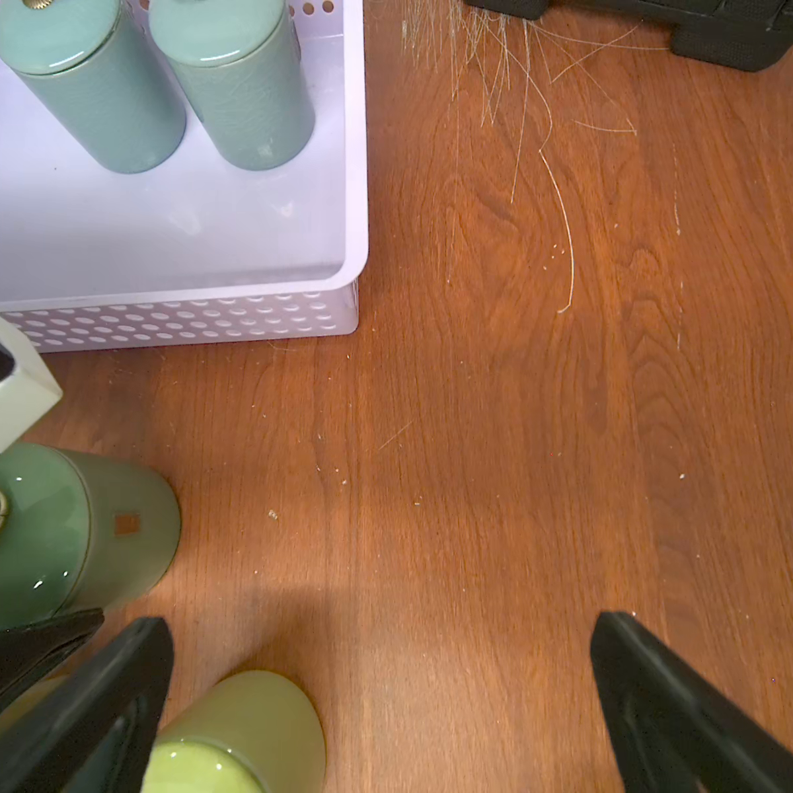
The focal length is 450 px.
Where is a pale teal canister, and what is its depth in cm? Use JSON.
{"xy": [226, 42], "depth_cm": 24.2}
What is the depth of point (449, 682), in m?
0.237
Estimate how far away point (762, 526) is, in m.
0.244
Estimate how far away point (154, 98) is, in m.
0.299
